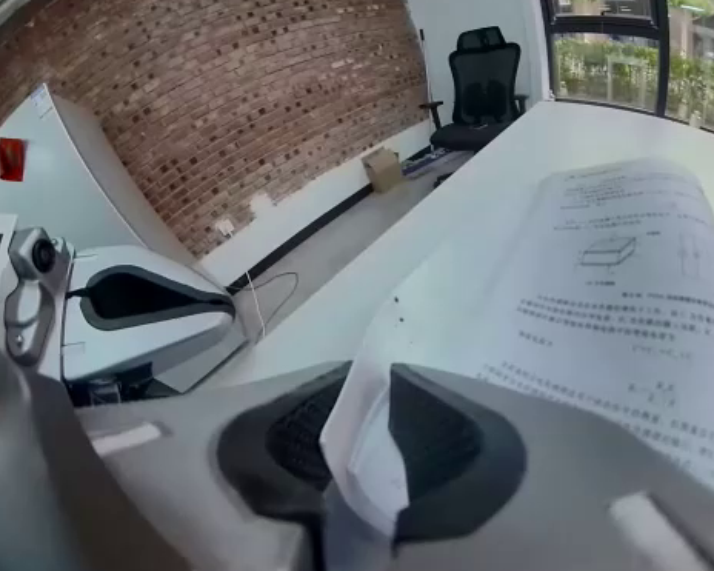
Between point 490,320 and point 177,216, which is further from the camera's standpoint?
point 177,216

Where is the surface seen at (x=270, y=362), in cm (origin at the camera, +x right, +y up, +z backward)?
(-6.2, -5.5, -16.1)

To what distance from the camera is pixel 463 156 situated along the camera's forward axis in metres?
1.850

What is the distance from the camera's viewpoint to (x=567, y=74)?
0.961 m

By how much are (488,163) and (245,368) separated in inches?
12.66

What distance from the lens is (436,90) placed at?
1.708 metres

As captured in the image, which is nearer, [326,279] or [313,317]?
[313,317]

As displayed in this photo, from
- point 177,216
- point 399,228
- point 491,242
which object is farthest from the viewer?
point 177,216

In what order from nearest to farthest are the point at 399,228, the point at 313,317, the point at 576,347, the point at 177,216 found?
the point at 576,347 < the point at 313,317 < the point at 399,228 < the point at 177,216

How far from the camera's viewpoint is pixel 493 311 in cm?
11.7

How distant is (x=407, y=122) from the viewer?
1.842 meters

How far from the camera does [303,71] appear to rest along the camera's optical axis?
47.45 inches

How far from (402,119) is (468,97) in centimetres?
74.3

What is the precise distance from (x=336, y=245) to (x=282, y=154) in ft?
2.513

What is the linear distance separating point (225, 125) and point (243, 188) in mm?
436

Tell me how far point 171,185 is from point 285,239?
888 mm

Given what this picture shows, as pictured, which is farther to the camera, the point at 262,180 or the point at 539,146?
the point at 262,180

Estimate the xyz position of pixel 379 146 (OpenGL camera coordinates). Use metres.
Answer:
(0.185, 1.226, -1.826)

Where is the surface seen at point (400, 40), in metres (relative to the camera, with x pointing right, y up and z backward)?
(0.349, 2.144, -1.358)

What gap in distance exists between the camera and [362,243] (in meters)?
1.557

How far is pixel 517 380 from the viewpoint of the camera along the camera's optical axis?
0.101 meters

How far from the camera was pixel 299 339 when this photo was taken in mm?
166

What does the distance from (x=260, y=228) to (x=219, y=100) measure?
2.994 ft
